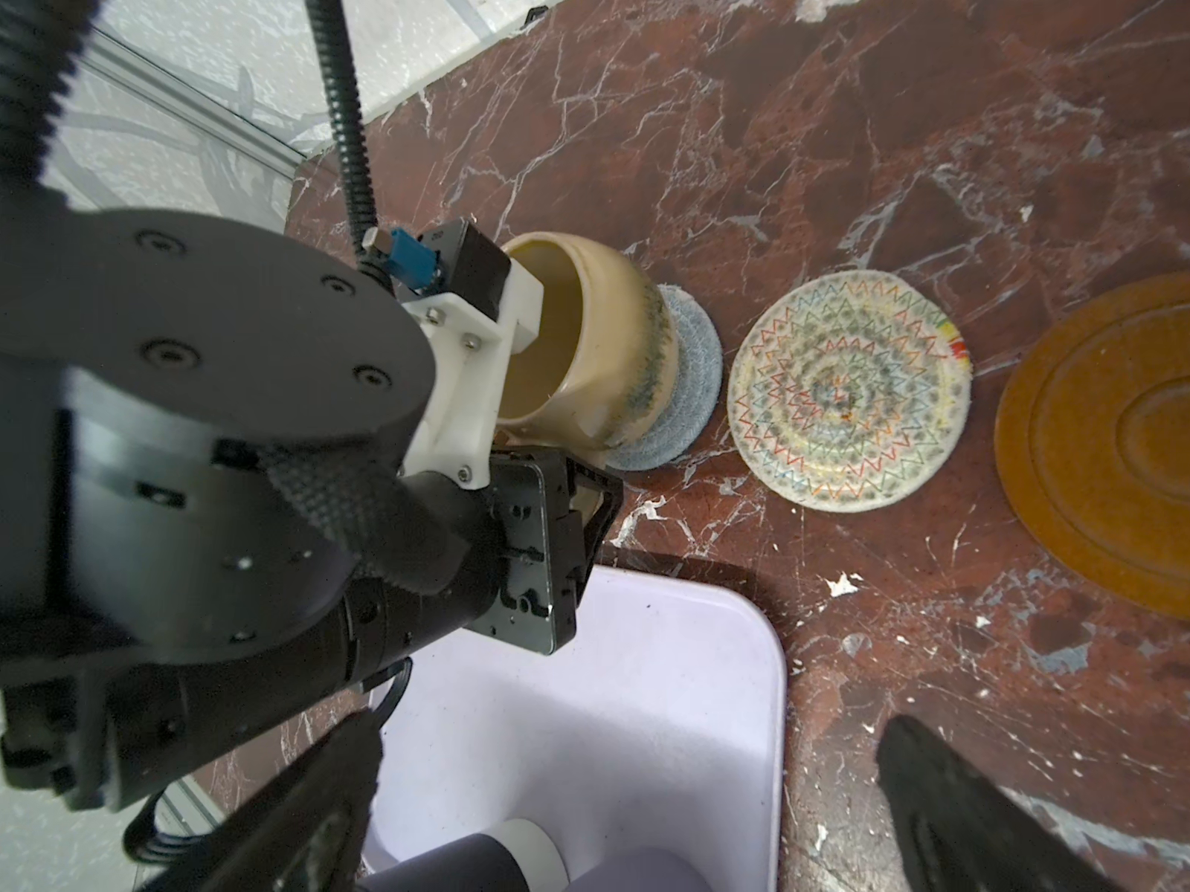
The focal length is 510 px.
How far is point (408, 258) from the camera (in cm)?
17.4
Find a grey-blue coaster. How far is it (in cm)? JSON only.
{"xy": [691, 377], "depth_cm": 27.8}
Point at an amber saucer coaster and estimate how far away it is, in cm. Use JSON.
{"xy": [1178, 441], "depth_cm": 16.9}
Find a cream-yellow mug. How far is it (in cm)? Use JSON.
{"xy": [605, 340], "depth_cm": 21.7}
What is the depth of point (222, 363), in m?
0.077
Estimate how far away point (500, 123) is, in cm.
42.8
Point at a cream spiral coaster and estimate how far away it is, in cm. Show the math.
Pixel: (849, 391)
Opposite edges: (755, 322), (943, 464)
Span in pixels = sqrt((943 - 755)^2 + (464 - 322)^2) = 236 px
Actual span ≈ 10.7 cm
Distance = focal length * actual span / span in pixels = 510 * 10.7 / 236 = 23.1 cm
